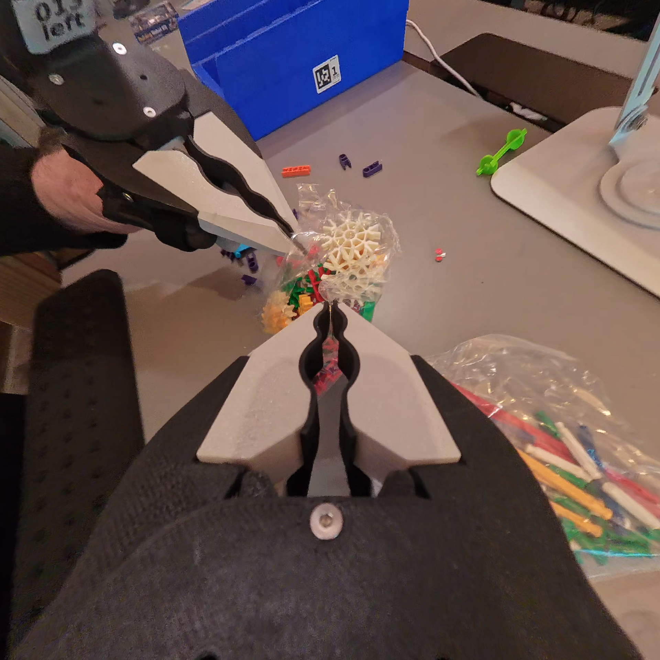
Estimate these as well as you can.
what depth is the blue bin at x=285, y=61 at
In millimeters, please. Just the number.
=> 354
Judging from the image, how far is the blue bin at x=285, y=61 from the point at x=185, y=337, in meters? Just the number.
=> 0.370
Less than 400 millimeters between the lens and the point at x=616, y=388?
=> Yes
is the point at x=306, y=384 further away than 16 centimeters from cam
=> No
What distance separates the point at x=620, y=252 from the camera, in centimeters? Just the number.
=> 22.0
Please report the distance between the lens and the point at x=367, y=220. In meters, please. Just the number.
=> 0.164
